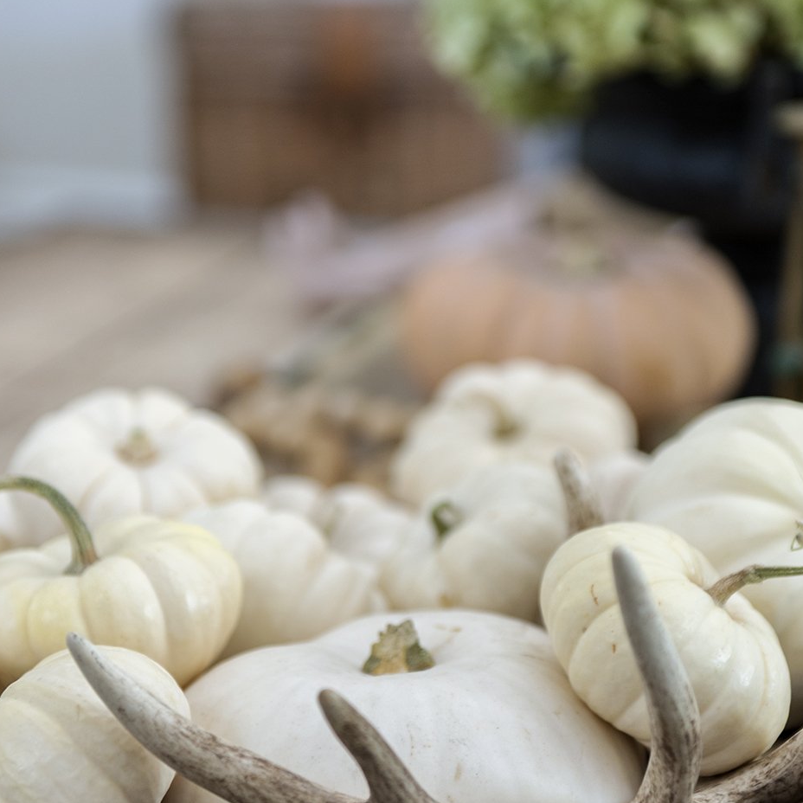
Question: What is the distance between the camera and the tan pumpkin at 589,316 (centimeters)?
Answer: about 129.1 centimeters

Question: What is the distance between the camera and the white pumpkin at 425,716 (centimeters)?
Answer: about 73.5 centimeters

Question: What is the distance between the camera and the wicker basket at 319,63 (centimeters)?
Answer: about 230.5 centimeters

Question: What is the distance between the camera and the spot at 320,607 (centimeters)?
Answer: about 81.7 centimeters

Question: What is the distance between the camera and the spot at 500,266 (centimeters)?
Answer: about 134.2 centimeters

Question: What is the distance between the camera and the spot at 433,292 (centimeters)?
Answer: about 134.2 centimeters

